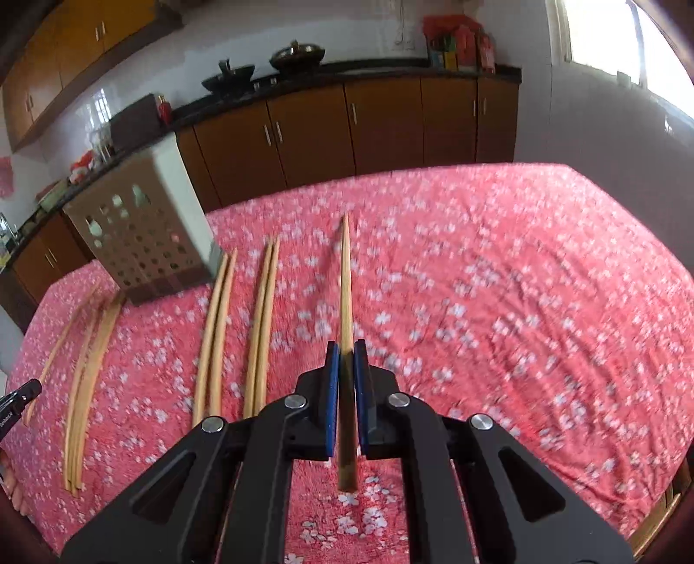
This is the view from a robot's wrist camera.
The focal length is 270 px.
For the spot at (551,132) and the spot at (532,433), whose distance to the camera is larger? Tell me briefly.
It's the spot at (551,132).
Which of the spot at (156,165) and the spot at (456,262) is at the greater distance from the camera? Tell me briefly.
It would be the spot at (456,262).
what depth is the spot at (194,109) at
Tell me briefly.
The spot at (194,109) sits about 1250 mm away.
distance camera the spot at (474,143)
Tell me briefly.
I'd estimate 1346 mm.
